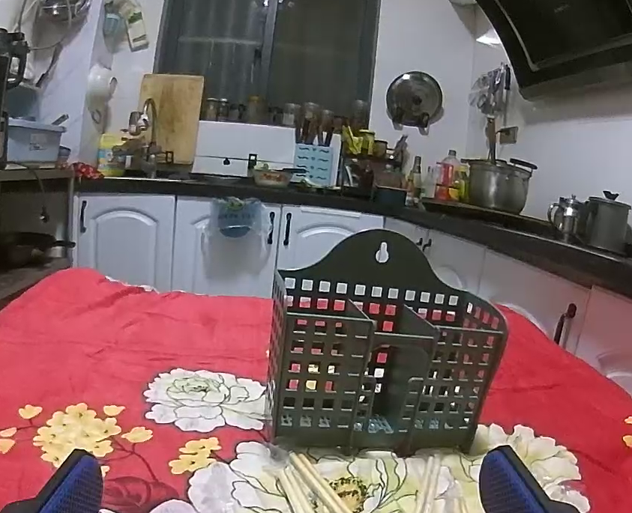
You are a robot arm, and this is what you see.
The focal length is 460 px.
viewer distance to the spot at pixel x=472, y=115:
90.5 in
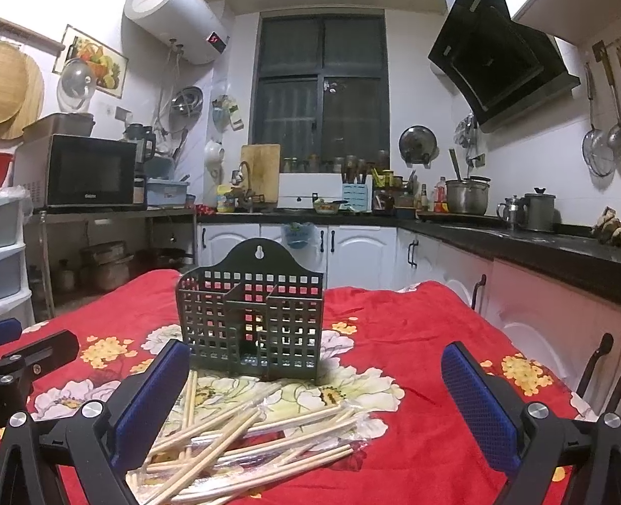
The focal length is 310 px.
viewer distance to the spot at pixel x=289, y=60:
94.6 in
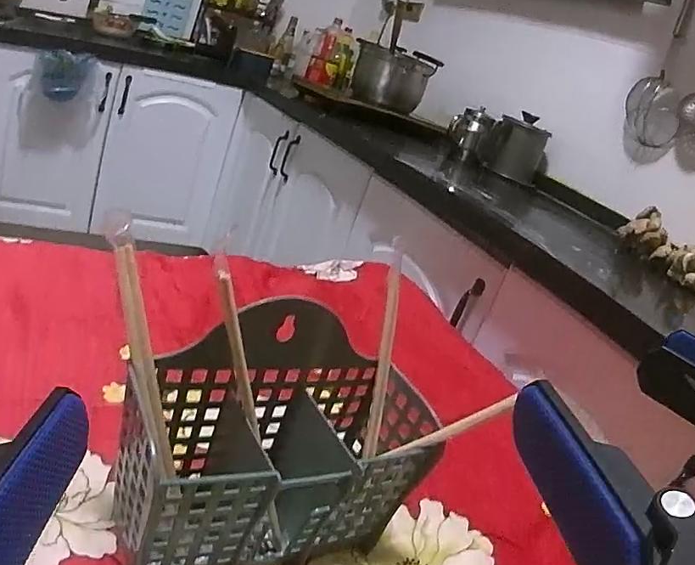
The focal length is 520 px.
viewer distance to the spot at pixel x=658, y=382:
6.6 in
